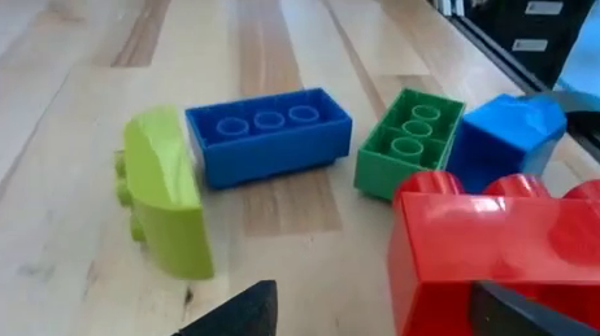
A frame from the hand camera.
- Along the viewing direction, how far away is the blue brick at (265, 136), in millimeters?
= 166
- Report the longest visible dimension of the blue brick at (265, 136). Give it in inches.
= 2.6
